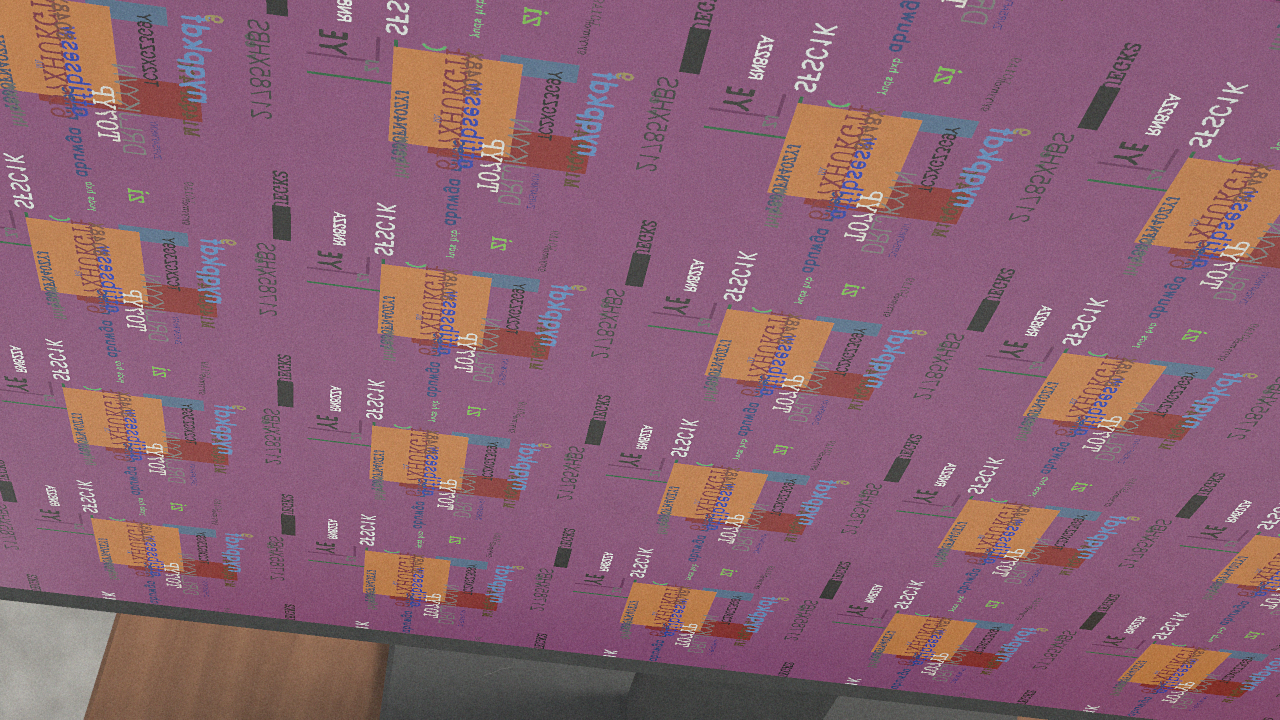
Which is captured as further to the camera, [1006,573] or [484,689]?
[484,689]

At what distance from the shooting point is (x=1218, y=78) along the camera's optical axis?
342 millimetres

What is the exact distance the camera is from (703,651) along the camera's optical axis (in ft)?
1.882

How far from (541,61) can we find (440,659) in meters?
0.384

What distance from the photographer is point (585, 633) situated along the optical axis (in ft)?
1.863

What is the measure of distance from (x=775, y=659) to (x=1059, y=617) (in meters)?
0.083

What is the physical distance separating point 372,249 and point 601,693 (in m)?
0.328

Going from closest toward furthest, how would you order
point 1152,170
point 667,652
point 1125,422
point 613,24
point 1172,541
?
point 613,24 → point 1152,170 → point 1125,422 → point 1172,541 → point 667,652

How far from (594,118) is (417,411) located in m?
0.121

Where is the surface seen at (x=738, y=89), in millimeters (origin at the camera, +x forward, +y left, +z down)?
(353, -17, -46)

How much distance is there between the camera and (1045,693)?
0.584 m

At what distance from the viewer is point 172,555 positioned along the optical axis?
541mm

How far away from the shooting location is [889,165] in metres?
0.369

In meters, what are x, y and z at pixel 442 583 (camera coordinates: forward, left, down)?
(0.545, 0.052, 0.059)

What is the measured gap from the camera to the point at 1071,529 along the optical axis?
492 mm

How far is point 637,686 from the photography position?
0.675m

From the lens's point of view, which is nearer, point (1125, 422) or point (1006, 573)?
point (1125, 422)

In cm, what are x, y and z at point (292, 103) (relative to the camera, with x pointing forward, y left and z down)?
(36.5, 6.2, -4.5)

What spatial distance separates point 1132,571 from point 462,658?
26.8 cm

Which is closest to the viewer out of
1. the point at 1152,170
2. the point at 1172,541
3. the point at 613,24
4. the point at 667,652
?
the point at 613,24

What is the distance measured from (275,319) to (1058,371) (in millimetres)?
164

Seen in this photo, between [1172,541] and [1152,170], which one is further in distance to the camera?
[1172,541]

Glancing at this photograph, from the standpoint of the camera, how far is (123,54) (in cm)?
35.6
